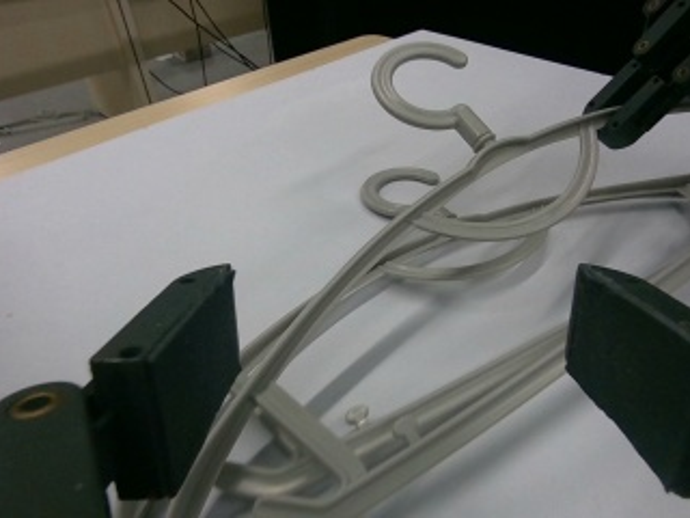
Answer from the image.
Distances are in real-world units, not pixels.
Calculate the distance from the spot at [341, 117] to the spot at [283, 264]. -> 19.9 cm.
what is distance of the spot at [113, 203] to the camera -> 33.5 cm.
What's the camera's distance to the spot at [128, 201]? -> 33.6 cm.
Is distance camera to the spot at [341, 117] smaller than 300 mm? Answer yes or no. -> No.
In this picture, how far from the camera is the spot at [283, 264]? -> 28.0 cm.
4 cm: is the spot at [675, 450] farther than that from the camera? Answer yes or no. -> Yes.
